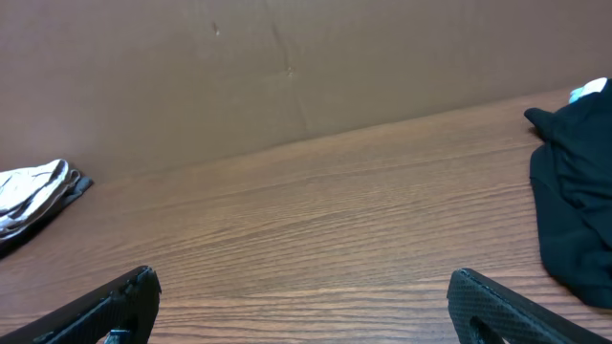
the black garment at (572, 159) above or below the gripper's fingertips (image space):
above
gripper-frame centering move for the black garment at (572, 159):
right by 30.7 cm and down by 6.3 cm
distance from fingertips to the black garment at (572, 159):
40.5 cm
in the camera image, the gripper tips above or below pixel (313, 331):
above
